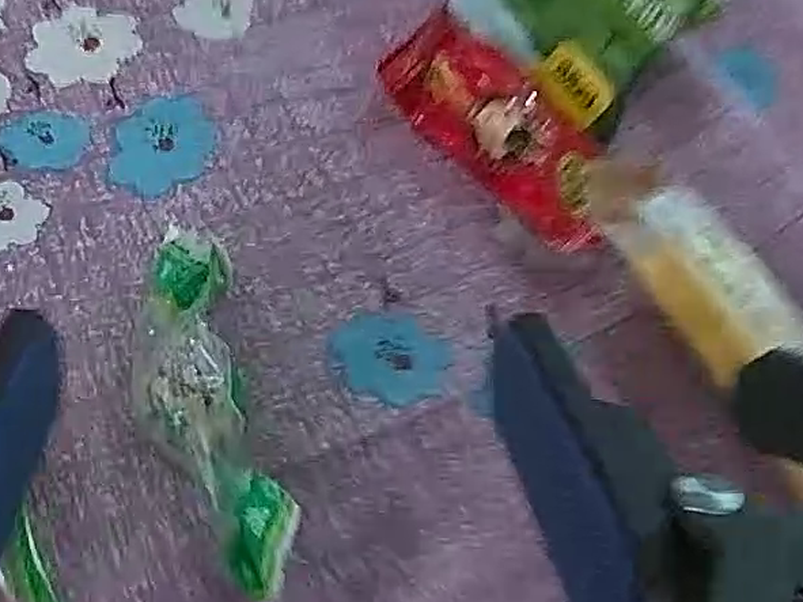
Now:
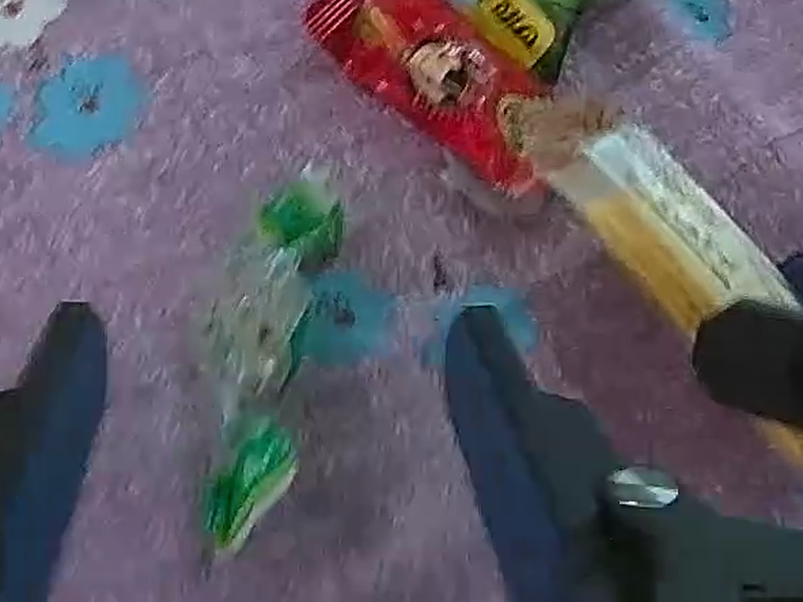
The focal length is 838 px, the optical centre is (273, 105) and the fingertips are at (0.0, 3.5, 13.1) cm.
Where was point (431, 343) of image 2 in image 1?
[484, 387]
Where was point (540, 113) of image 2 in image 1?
[596, 171]
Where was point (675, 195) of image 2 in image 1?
[719, 252]
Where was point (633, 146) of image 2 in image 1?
[682, 205]
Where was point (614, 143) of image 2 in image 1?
[665, 202]
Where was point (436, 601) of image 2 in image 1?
out of view
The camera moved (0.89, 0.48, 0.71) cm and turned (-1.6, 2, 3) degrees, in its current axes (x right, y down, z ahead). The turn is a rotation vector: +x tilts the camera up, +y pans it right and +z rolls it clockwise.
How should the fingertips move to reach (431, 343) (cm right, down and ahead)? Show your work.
Match in image 1: (484, 387)
Lens distortion: too large to triangulate
Depth ≈ 15.2 cm
Right of the camera ≈ 3.0 cm
Down from the camera ≈ 4.5 cm
Offset = (right, down, depth) − fingertips = (3.0, 4.5, 15.2) − (0.0, 3.5, 13.1) = (3.0, 1.0, 2.1) cm
Is that point where the fingertips would close? no
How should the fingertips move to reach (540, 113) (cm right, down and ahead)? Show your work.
Match in image 1: (596, 171)
Lens distortion: too large to triangulate
Depth ≈ 16.6 cm
Right of the camera ≈ 5.5 cm
Down from the camera ≈ 0.2 cm
Offset = (right, down, depth) − fingertips = (5.5, 0.2, 16.6) − (0.0, 3.5, 13.1) = (5.5, -3.3, 3.5) cm
Is that point where the fingertips would close? no
